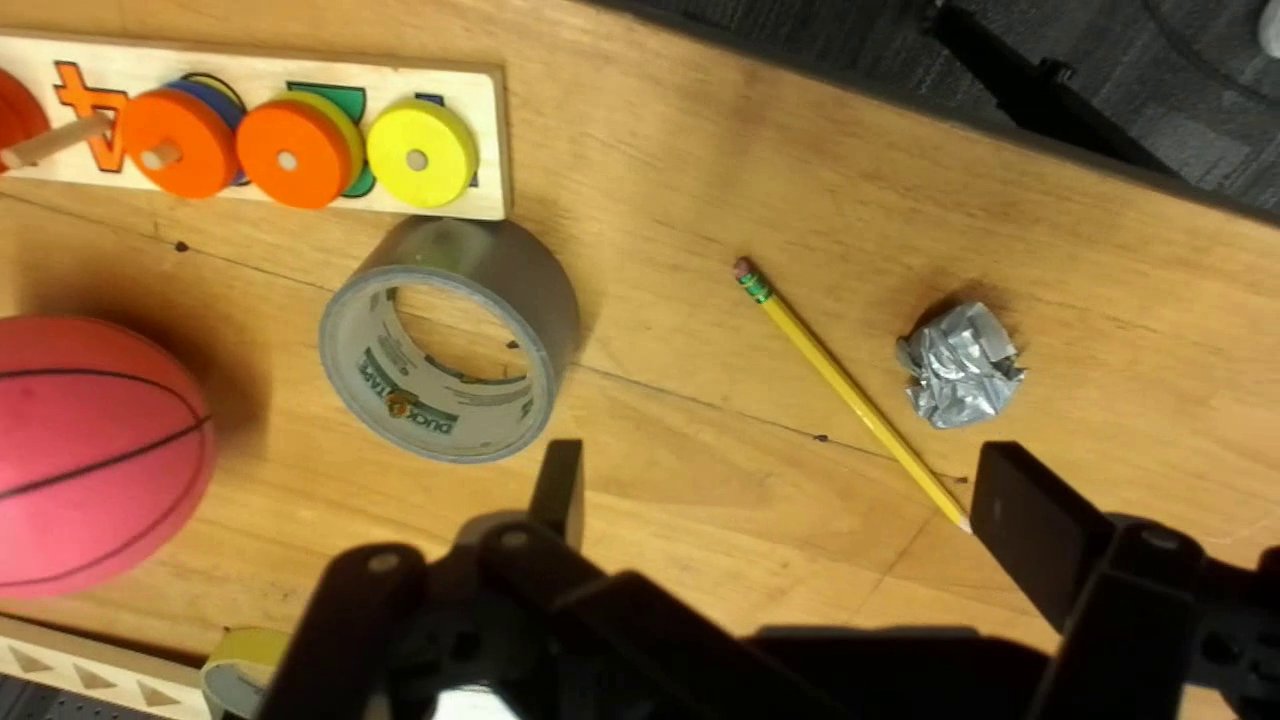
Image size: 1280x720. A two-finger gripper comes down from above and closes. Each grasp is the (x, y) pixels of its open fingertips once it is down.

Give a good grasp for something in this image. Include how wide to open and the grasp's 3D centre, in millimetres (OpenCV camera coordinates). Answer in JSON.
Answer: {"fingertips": [[890, 300], [1027, 396]], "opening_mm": 74, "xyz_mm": [124, -6, 287]}

